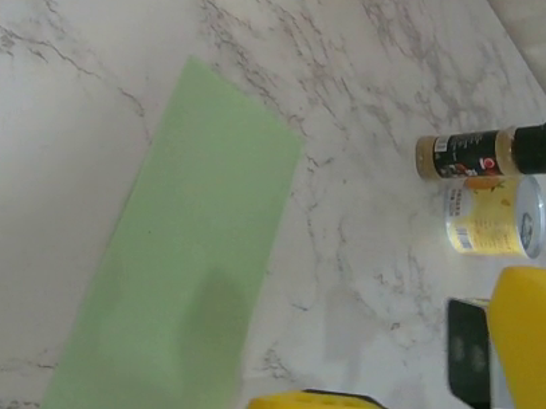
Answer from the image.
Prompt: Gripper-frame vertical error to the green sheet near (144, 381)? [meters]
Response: 0.150 m down

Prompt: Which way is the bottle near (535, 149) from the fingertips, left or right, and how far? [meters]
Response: 0.223 m right

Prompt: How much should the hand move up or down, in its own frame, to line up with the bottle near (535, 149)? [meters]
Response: 0.130 m down

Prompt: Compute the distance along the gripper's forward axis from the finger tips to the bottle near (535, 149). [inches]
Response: 10.3 in

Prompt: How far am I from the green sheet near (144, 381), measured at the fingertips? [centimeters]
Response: 17.7 cm

